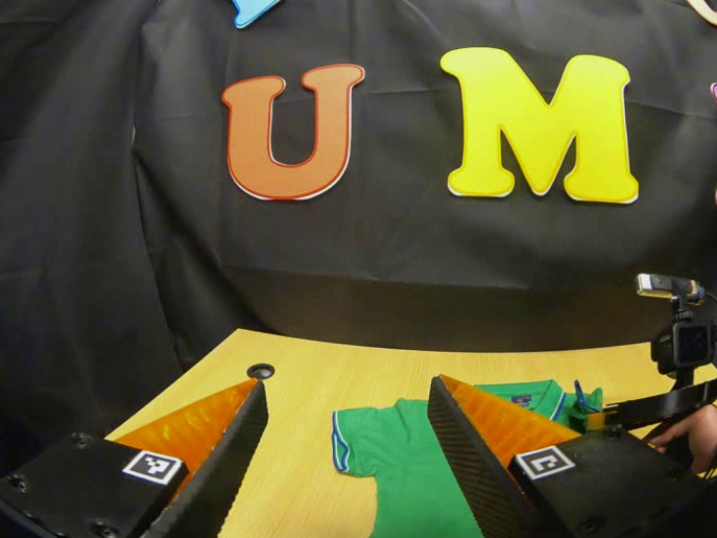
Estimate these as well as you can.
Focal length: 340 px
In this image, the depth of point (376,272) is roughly five hundred ninety-two millimetres.
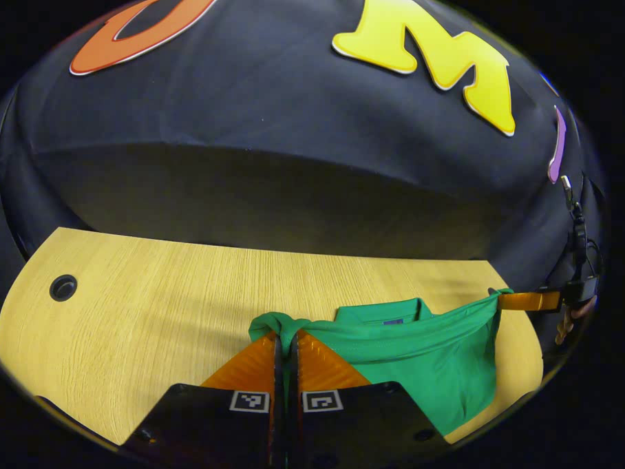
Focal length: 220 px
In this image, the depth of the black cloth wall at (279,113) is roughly one hundred eighty-five millimetres.
